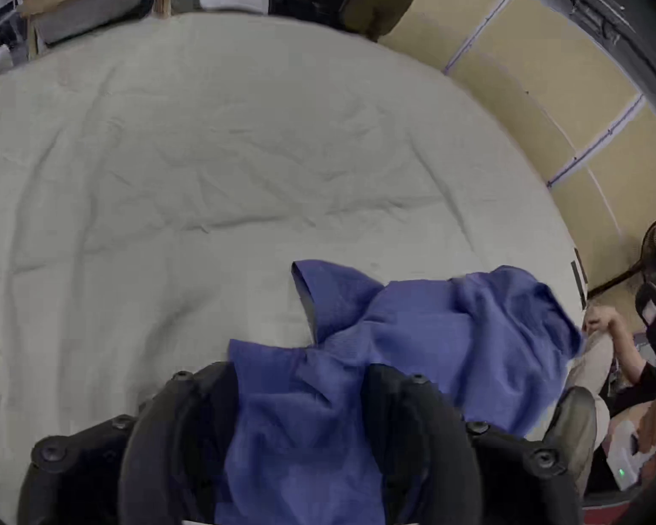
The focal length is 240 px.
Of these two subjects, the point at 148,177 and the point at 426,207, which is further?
the point at 426,207

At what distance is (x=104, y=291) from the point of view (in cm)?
10.4

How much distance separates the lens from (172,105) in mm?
182

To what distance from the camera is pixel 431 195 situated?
26.8 centimetres

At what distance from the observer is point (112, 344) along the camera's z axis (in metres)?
0.096

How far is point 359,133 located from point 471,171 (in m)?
0.235

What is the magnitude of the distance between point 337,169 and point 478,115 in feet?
2.706

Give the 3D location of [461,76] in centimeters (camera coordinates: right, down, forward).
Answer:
(90.9, -118.6, 112.1)

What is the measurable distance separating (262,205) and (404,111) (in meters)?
0.343

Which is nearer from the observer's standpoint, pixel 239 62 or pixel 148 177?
pixel 148 177

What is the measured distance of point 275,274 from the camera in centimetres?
15.5

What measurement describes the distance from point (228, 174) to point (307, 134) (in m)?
0.103

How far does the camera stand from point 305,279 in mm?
154

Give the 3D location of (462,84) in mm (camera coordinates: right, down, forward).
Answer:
(912, -1136, 1139)

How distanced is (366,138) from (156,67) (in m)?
0.311

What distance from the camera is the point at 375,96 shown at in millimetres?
346

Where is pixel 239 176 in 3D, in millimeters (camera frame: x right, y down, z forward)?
(-70, -69, 175)

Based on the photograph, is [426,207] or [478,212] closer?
[426,207]

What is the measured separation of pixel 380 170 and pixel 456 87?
1048 mm

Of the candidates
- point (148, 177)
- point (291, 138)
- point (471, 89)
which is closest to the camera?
point (148, 177)

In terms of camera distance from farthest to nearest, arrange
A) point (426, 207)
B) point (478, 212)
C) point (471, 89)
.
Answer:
point (471, 89)
point (478, 212)
point (426, 207)

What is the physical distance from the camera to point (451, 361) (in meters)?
0.153

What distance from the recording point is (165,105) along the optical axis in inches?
7.01
